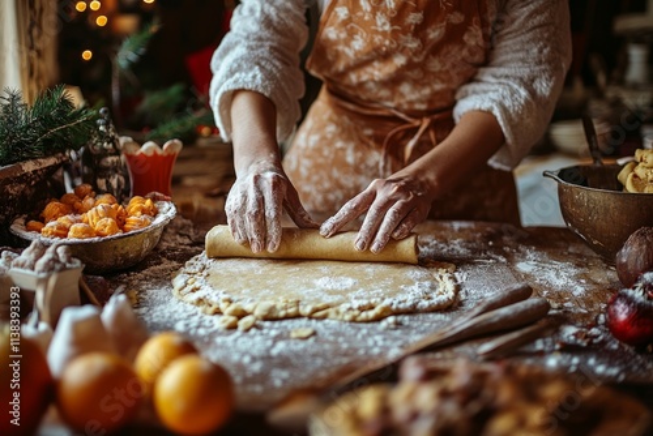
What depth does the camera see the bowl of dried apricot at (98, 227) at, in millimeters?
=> 1383 millimeters
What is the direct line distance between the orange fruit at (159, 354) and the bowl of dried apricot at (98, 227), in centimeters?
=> 37 centimeters
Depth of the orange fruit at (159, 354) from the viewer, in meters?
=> 1.06 meters
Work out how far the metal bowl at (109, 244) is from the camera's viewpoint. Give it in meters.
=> 1.37 meters
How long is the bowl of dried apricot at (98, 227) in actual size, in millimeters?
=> 207 millimeters
